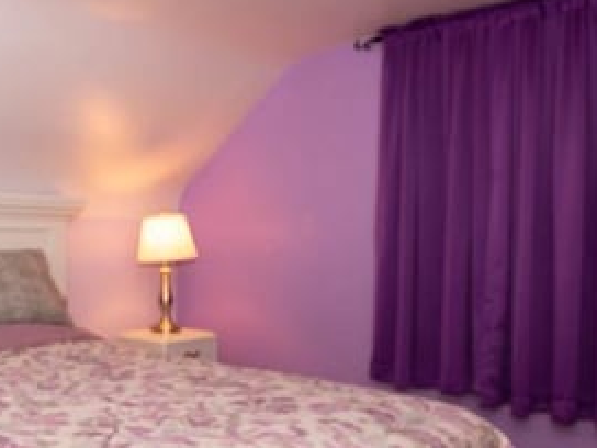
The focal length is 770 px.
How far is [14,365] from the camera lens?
2.47 meters

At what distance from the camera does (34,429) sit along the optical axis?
1606 mm

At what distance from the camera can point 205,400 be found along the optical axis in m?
2.02

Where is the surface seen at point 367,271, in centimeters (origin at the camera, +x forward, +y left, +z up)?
(372, -31, -23)

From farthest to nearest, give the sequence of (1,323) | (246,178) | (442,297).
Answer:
(246,178) > (442,297) > (1,323)

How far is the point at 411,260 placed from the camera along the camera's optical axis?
11.5 feet

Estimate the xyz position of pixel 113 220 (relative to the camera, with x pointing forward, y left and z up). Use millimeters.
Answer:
(4090, 1003, 23)

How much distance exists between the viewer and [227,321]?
13.8 ft

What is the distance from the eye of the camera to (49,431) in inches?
62.8

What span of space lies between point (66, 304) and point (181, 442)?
2.13 m

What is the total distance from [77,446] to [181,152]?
9.08ft

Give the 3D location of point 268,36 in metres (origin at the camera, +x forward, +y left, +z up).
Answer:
(3.53, 0.15, 0.81)

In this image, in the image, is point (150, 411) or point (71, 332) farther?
point (71, 332)

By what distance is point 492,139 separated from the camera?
10.9 ft

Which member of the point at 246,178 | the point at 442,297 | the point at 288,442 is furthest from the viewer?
the point at 246,178

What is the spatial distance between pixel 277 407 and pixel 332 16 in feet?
6.39

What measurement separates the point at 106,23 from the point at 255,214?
1382 mm

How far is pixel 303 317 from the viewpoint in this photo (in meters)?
3.91

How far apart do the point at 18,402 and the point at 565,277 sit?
2.11 meters

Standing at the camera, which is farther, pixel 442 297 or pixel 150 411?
pixel 442 297

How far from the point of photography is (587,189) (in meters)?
3.11

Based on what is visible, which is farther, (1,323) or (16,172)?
(16,172)

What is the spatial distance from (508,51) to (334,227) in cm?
105
